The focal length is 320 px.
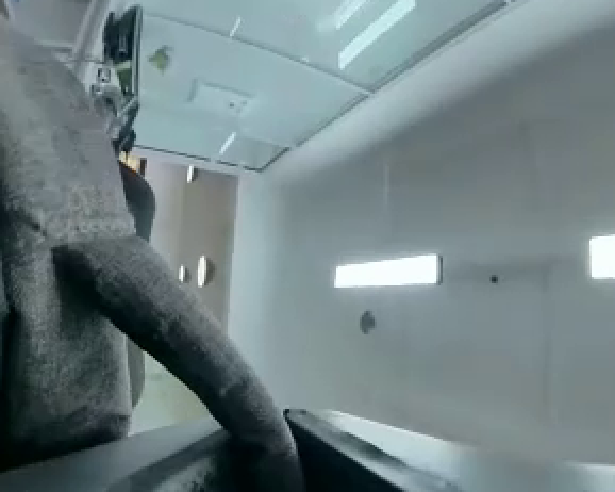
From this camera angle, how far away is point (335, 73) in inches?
77.94

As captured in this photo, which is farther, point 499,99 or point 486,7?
point 499,99

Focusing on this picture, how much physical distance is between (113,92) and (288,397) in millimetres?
3659

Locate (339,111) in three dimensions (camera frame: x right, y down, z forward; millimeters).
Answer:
(263, -1061, 2445)

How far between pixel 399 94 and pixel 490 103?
0.70m

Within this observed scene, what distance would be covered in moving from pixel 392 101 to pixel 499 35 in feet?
2.89

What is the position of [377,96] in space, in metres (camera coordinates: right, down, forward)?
(0.521, -1.079, 2.211)

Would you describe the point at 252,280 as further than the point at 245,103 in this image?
Yes

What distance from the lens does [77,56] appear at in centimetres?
79.1

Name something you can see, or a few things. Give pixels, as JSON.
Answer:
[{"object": "grey fabric strap", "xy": [179, 337]}]

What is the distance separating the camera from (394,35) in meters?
1.61

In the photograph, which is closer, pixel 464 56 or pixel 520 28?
pixel 520 28

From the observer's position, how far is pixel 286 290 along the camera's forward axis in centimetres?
397.1

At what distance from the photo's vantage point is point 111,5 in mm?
884

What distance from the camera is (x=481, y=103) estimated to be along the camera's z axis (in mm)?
2155

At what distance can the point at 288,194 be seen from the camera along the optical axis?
4.00 m

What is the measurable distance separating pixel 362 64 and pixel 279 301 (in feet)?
9.42

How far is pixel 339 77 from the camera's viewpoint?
2020 millimetres
